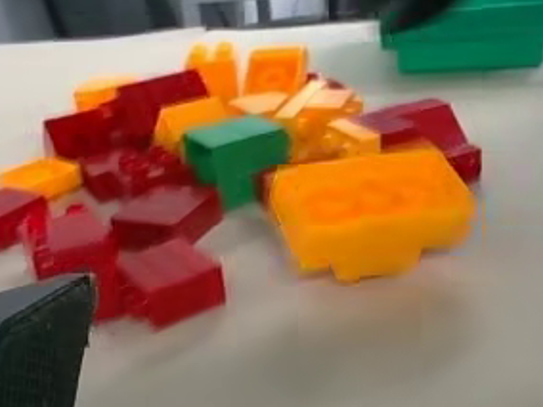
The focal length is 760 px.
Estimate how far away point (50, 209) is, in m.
0.368
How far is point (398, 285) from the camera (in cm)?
27.5
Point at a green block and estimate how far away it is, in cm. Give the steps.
Location: (228, 151)
Edge pixels: (203, 182), (269, 121)
Apparent span = √((269 − 203)² + (182 − 121)²) = 90 px
Physical span ≈ 4.2 cm
Distance from the camera = focal length × physical span / apparent span = 760 × 4.2 / 90 = 35.5 cm
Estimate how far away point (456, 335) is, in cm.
24.4
